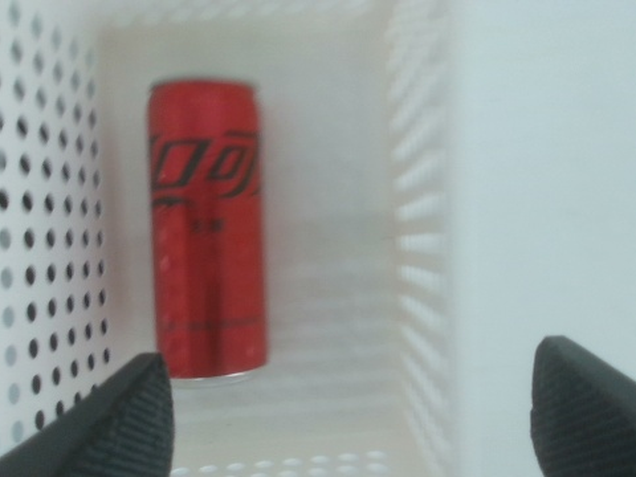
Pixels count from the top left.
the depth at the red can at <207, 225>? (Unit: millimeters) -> 263mm
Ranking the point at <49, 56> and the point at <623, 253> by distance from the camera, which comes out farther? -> The point at <623, 253>
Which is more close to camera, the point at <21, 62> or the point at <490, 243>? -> The point at <21, 62>
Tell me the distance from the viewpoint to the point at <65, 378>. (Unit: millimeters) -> 276mm
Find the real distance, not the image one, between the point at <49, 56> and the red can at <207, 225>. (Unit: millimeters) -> 108mm
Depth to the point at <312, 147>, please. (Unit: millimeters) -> 309mm
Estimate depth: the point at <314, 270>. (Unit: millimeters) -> 312mm
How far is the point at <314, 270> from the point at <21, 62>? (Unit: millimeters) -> 162mm
